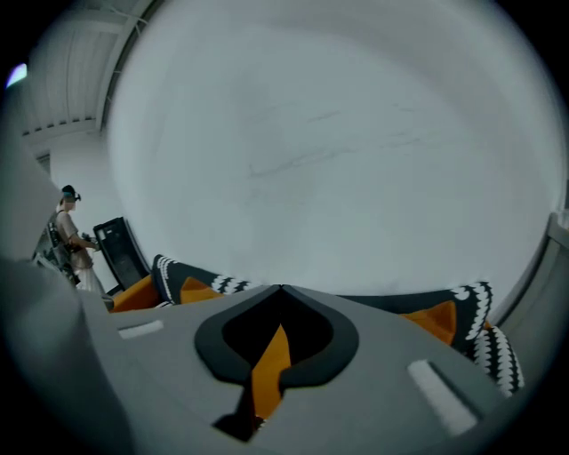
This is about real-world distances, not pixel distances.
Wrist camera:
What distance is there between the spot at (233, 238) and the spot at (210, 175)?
around 17.0 cm
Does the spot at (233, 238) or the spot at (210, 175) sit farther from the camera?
the spot at (233, 238)
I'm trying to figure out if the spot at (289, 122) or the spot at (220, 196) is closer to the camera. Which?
the spot at (289, 122)
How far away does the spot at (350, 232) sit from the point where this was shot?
around 22.0 cm
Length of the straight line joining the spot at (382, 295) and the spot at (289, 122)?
around 38.2 cm
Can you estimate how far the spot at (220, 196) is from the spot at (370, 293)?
around 40.7 cm
